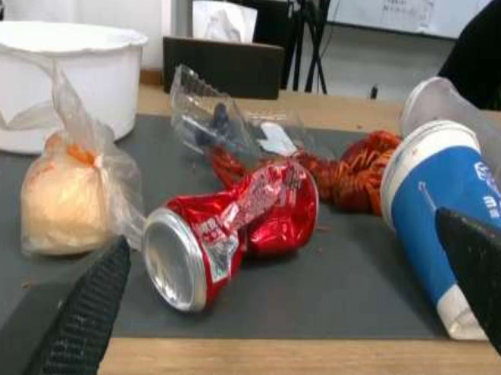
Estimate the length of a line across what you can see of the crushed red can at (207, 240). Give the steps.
Actual span ≈ 13.3 cm
Edges: (150, 277), (310, 175)
Span in pixels = √((310 − 150)² + (277 − 175)²) = 190 px
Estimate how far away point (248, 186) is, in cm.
26.3
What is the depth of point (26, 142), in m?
0.389
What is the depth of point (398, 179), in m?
0.303
